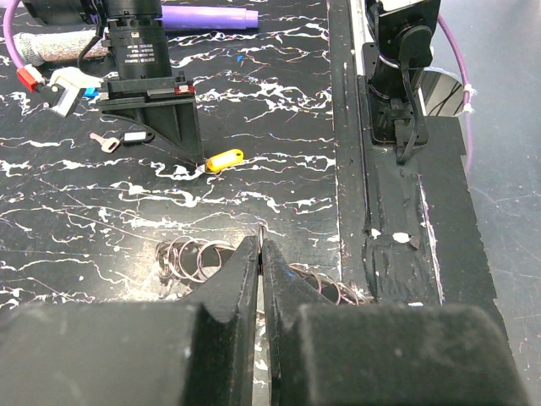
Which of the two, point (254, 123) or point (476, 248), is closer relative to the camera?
point (476, 248)

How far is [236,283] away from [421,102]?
1.533 ft

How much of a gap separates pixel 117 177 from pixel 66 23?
0.594 feet

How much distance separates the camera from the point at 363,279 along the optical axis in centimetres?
35.3

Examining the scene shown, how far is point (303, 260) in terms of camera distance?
0.362 m

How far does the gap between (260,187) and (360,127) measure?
0.548 feet

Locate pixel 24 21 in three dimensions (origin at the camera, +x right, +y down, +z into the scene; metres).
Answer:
(-0.461, -0.353, 0.629)

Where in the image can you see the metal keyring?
(190,258)

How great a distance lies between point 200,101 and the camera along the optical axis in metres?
0.490

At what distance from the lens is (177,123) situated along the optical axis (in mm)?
365

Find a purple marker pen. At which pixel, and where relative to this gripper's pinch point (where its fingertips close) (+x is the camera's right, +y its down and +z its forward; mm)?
(207, 15), offset (-93, -336, 400)

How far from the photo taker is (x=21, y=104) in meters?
0.516

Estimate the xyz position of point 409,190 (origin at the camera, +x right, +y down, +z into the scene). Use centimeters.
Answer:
(17.5, -1.8, 39.8)

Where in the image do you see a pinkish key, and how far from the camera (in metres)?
(103, 142), 0.463 metres

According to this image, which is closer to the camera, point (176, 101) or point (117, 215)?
point (176, 101)

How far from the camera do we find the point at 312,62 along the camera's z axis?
0.516m

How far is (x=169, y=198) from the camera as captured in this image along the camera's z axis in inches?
16.26

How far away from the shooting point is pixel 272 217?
39.0 centimetres

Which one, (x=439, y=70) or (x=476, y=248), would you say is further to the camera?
(x=439, y=70)

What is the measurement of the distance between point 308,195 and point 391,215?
9.9 cm
